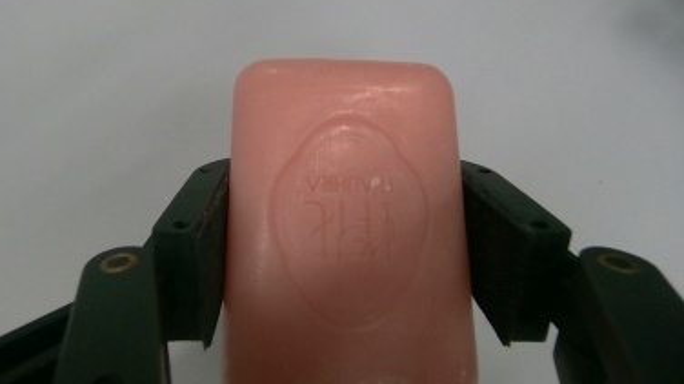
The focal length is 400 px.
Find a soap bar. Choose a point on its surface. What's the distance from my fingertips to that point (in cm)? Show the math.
Where the fingertips would meet: at (332, 192), depth ≈ 11.4 cm
Soap bar: at (348, 301), depth ≈ 7.6 cm
Forward = object depth - fingertip depth = 7.6 - 11.4 = -3.8 cm
Right of the fingertips ≈ 0.0 cm
Down from the fingertips ≈ 1.9 cm
Distance = √(forward² + right² + down²) = √((-3.8)² + 0.0² + 1.9²) = 4.2 cm
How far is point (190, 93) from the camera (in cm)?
14.6
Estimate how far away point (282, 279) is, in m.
0.077
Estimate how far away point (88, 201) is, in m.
0.133
